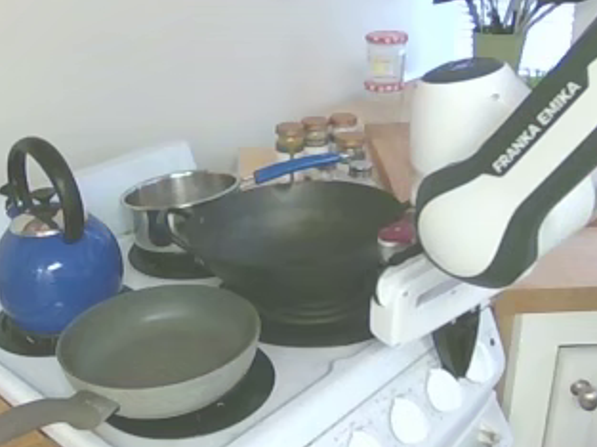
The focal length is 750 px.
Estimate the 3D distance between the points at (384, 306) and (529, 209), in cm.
22.1
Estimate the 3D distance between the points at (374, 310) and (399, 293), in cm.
3.9
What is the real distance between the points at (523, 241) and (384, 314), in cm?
20.4
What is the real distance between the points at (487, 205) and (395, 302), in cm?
18.8
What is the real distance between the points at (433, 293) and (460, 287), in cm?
3.3
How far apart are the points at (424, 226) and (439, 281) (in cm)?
16.1
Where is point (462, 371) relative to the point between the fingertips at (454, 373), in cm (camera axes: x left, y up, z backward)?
-0.3, 0.5, 1.4
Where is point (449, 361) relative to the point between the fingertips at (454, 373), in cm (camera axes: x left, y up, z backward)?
1.2, 1.6, 1.9
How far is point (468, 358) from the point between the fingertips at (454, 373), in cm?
2.8
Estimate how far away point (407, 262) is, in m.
0.69
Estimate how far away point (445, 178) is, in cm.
55.0
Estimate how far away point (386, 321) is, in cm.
70.3
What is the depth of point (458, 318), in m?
0.76
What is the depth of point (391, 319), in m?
0.69
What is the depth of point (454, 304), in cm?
73.1
